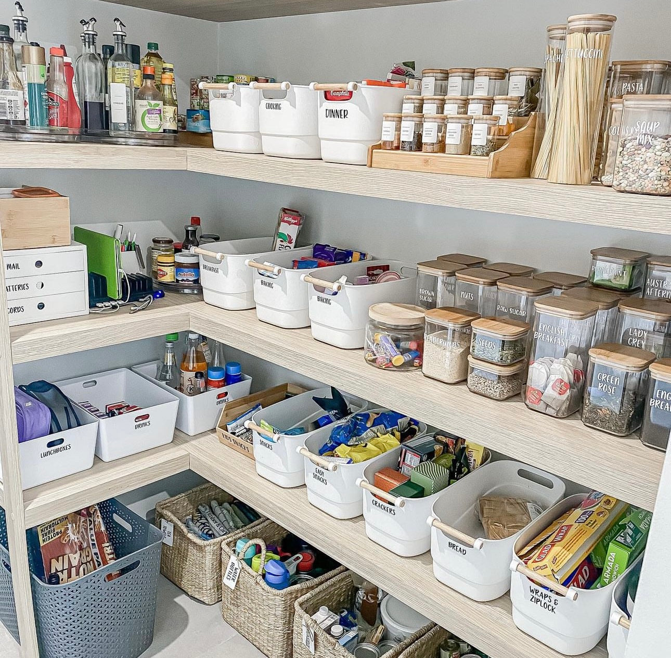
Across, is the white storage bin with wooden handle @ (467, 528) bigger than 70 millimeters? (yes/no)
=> yes
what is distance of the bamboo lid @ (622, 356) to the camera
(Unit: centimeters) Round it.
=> Maybe 174 centimeters.
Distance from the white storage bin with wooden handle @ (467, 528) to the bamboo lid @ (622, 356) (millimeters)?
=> That's roughly 546 millimeters.
